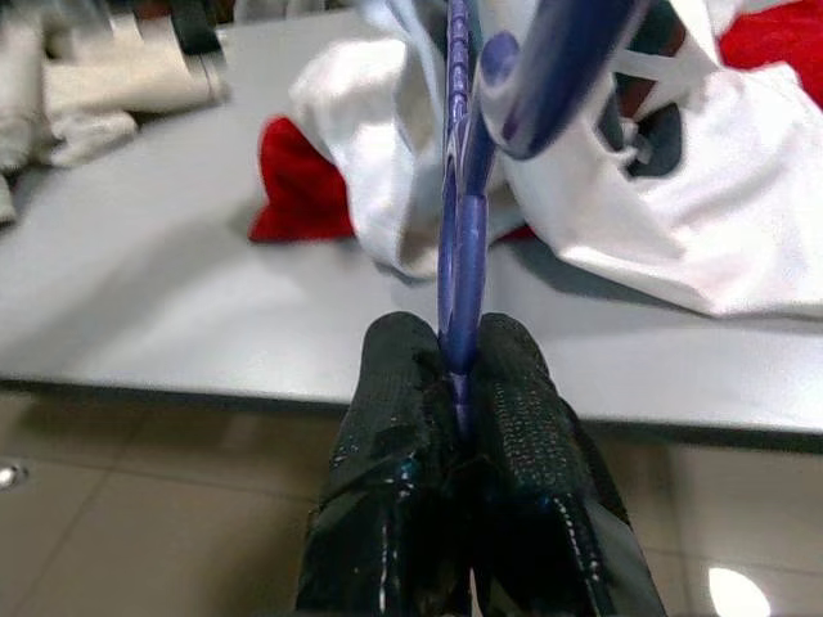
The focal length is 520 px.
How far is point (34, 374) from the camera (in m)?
0.283
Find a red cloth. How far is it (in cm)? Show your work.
Location: (306, 208)
Opposite edges: (300, 134), (300, 239)
Size in the image = 239 - 134 = 105 px
Physical size ≈ 6.8 cm
Distance = focal length × physical size / size in the image = 520 × 6.8 / 105 = 33.7 cm
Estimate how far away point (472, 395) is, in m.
0.074
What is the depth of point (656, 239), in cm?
25.8
